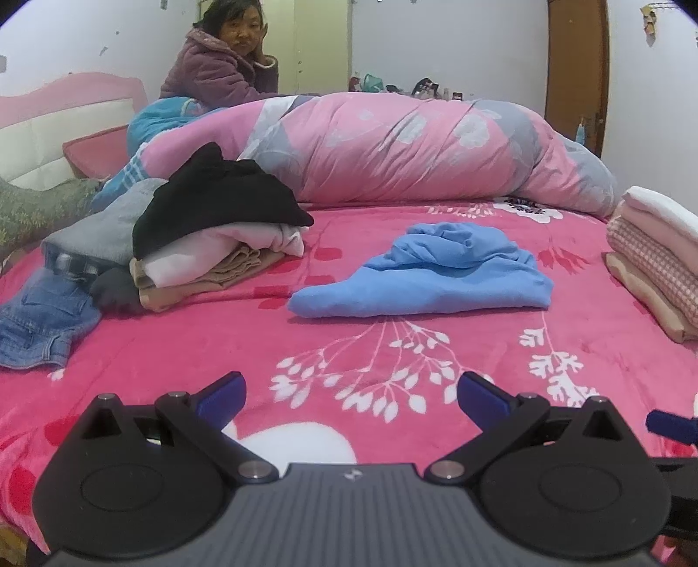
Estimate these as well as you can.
How far from the camera would you say the surface at (252, 176) is? Give it in mm. Digits only.
498
What's the depth to the surface at (148, 235)? Give it in mm. Digits only.
352
Is it the surface at (438, 308) or the surface at (556, 61) that's farther from the camera?
surface at (556, 61)
Tell me if the surface at (285, 420) is farther away than the surface at (334, 77).
no
I want to know how far the surface at (566, 431) is from the camera. Give it in mm. Digits only.
67
distance the surface at (438, 308) and the surface at (334, 77)
Give it in mm. Digits only.
2099
